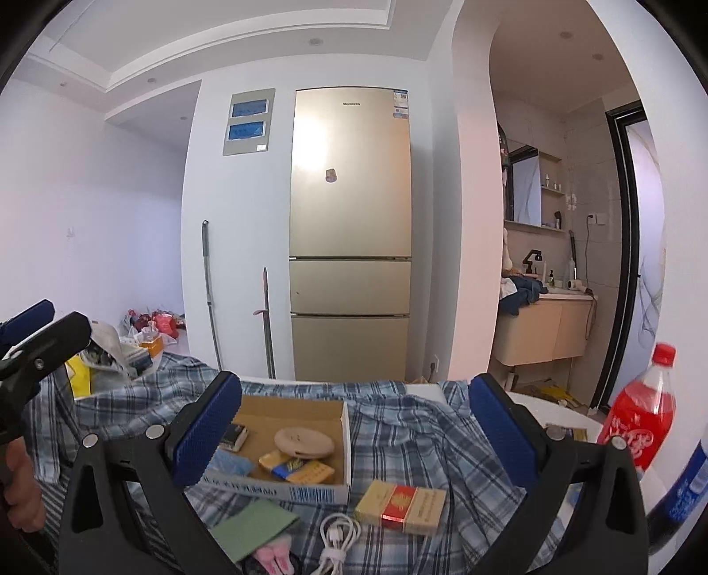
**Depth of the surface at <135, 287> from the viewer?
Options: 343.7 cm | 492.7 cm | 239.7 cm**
239.7 cm

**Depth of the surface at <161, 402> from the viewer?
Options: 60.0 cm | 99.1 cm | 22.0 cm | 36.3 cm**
36.3 cm

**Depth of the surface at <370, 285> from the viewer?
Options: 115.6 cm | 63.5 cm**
115.6 cm

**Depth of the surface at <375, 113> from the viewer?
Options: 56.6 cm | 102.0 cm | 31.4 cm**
102.0 cm

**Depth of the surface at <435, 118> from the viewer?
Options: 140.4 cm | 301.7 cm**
140.4 cm

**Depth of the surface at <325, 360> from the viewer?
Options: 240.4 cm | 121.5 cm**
121.5 cm

